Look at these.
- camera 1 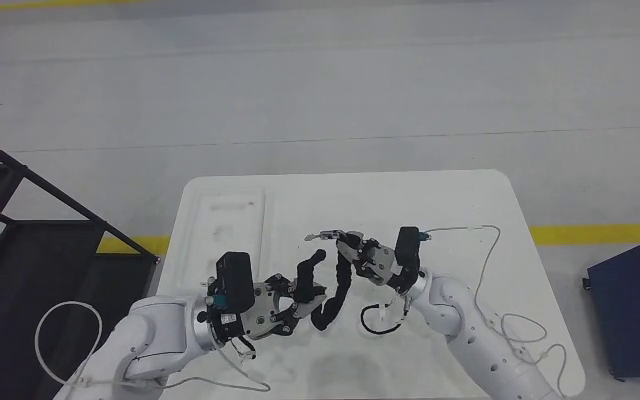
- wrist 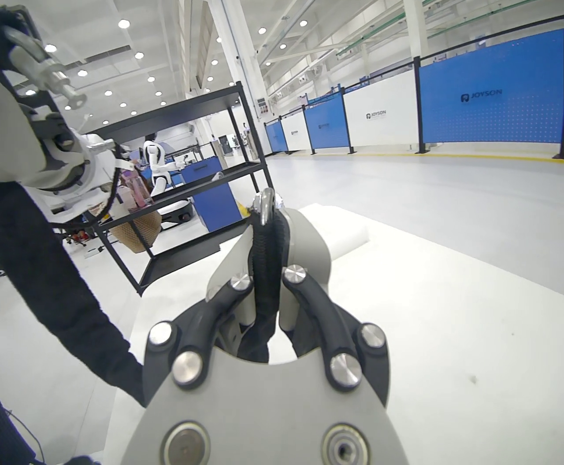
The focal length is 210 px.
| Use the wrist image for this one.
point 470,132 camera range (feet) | 7 |
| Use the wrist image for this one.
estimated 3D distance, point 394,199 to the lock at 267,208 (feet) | 7 |
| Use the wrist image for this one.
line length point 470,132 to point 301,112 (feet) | 11 |
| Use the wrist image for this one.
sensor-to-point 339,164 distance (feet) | 12 |
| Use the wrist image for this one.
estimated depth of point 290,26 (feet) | 15 |
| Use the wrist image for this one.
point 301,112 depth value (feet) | 15 |
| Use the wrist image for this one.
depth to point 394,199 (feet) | 6 |
